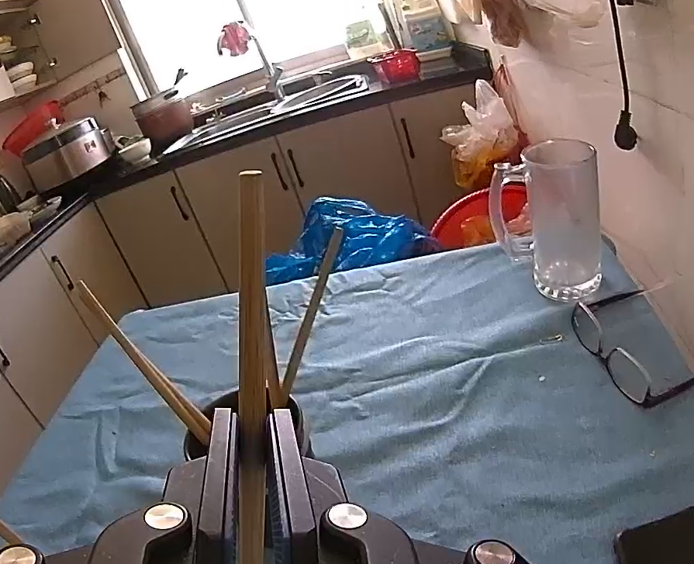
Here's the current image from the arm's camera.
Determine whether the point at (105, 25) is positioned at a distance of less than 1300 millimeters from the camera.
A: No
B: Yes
A: No
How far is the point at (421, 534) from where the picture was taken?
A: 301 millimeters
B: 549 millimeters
A: 301 millimeters
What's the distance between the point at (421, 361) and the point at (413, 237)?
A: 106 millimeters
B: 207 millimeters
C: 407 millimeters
C: 407 millimeters
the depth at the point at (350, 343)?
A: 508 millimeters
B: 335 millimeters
A: 508 millimeters
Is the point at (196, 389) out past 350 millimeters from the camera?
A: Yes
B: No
A: Yes
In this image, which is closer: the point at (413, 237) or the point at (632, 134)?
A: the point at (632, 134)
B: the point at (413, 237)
A: the point at (632, 134)
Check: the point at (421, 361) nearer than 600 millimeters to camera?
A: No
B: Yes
B: Yes
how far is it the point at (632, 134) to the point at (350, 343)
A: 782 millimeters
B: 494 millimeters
B: 494 millimeters
